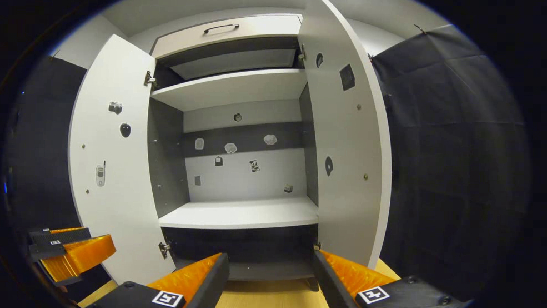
> How far is point (371, 190) located from point (245, 241) (centimetres)?
62.1 centimeters
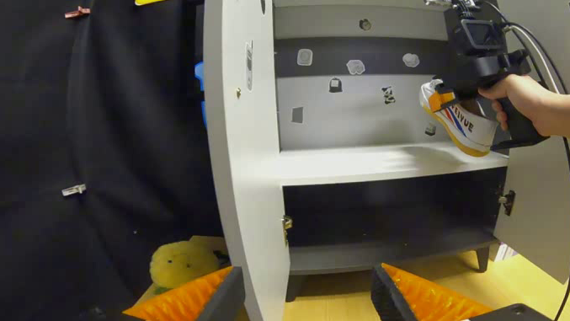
> How far is point (256, 228) located from point (194, 304) (centimetres)?
16.1 centimeters
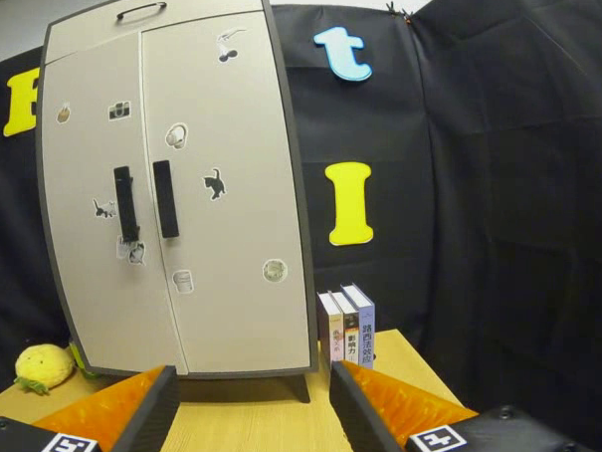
> How far is point (315, 11) located from point (409, 173) (centimetres)?
80.6 centimeters
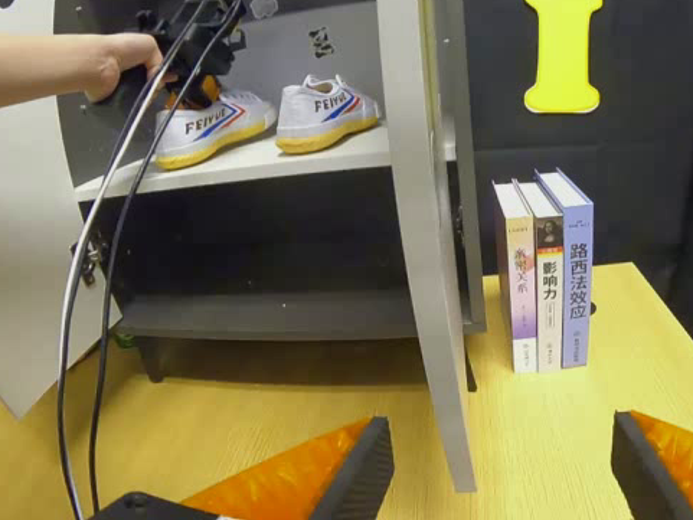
> How far is point (394, 489) located from point (627, 352) (centimetres)?
36.7 centimeters
